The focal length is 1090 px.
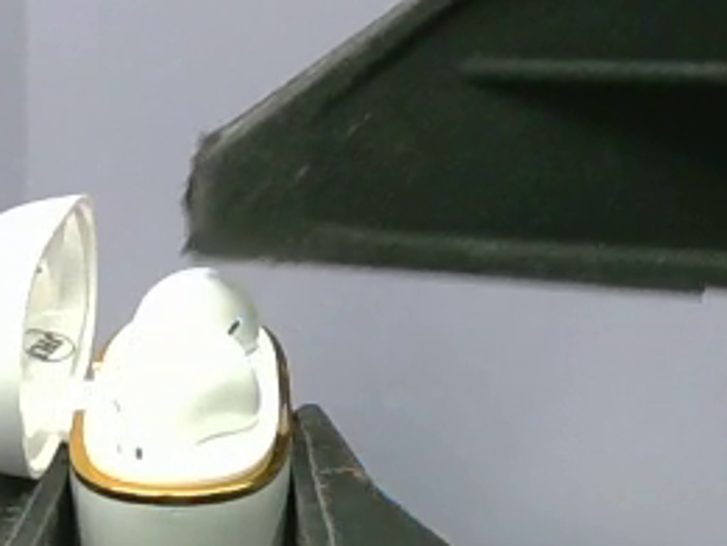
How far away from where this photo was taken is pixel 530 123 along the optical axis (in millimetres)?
129

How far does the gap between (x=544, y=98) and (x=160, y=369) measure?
0.179 feet

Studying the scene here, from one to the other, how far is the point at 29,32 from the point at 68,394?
818 mm

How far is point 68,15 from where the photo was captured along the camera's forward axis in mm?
858

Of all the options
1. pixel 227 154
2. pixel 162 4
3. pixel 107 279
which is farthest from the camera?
pixel 107 279

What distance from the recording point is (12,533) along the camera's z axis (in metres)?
0.095

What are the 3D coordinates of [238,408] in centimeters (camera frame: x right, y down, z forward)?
(-1.3, 1.4, 11.0)

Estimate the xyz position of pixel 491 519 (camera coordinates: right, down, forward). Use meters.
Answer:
(0.091, 0.179, 0.803)

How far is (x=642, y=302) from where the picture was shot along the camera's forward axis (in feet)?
2.348

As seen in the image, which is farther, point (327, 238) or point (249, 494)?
point (327, 238)

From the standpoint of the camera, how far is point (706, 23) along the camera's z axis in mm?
132

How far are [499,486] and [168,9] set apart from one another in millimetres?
428

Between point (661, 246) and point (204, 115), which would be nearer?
point (661, 246)

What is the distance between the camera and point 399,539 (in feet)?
0.317

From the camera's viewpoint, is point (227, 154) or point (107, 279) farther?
point (107, 279)

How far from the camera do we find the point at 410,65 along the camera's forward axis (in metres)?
0.127

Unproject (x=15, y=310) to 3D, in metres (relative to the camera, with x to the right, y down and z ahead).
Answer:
(-0.034, 0.004, 0.102)

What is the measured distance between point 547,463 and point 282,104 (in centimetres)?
67.9

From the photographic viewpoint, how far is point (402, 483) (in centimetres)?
83.0

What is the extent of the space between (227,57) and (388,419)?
0.965ft

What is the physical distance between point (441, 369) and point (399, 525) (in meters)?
0.693

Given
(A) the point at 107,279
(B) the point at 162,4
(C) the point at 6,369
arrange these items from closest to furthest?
(C) the point at 6,369 → (B) the point at 162,4 → (A) the point at 107,279

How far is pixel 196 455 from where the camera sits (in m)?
0.105
